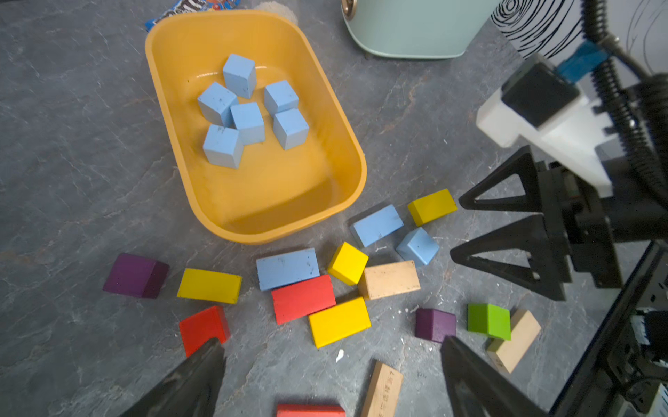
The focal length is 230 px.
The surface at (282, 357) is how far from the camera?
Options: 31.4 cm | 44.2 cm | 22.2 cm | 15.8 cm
22.2 cm
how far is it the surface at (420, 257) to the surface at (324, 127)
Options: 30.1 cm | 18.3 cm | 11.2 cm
18.3 cm
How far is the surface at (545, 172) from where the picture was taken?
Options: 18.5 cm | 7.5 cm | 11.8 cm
18.5 cm
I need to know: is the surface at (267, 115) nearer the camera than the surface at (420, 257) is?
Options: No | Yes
No
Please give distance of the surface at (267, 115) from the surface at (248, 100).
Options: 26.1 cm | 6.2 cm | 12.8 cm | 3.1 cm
3.1 cm
